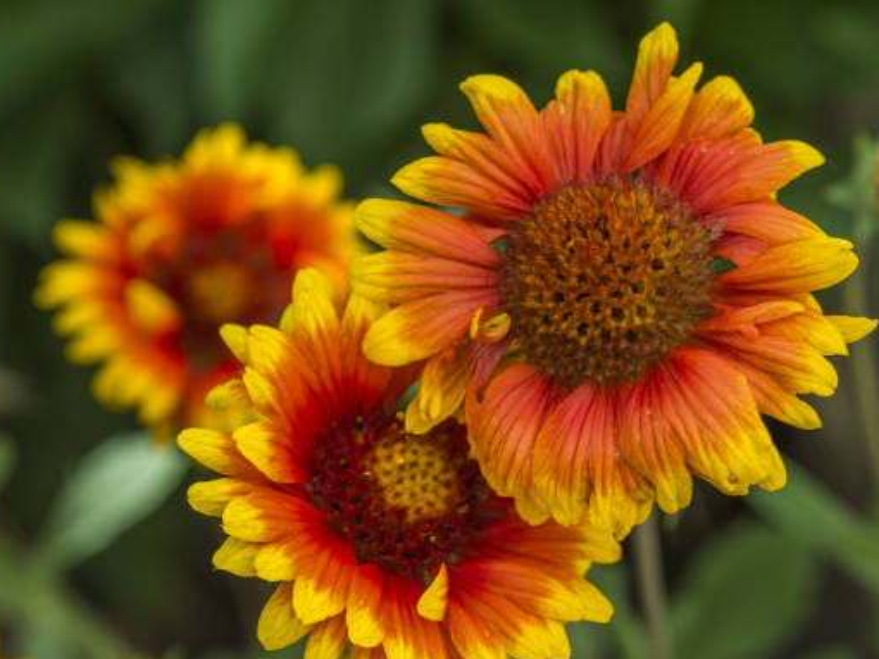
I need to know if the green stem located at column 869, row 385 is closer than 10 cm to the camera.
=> no
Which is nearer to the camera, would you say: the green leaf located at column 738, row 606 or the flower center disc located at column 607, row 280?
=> The flower center disc is nearer.
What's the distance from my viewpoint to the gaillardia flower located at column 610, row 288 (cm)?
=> It's roughly 22.4 cm from the lens.
